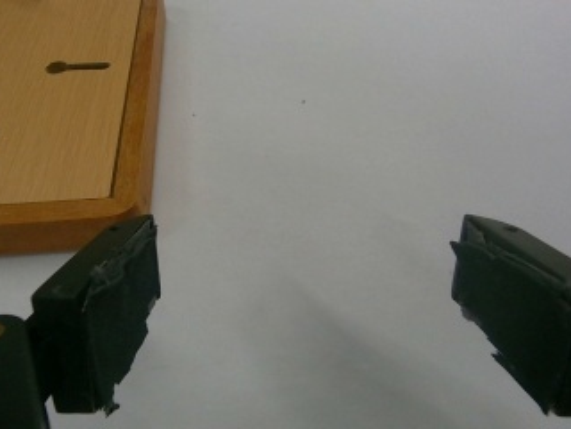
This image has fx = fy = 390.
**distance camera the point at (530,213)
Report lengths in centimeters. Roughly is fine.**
17 centimeters.

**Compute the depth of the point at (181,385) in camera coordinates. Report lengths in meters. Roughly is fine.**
0.12 meters.

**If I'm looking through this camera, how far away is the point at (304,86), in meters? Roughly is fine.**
0.21 meters.

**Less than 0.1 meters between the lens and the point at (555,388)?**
Yes.

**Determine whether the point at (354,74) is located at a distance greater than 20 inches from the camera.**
No.

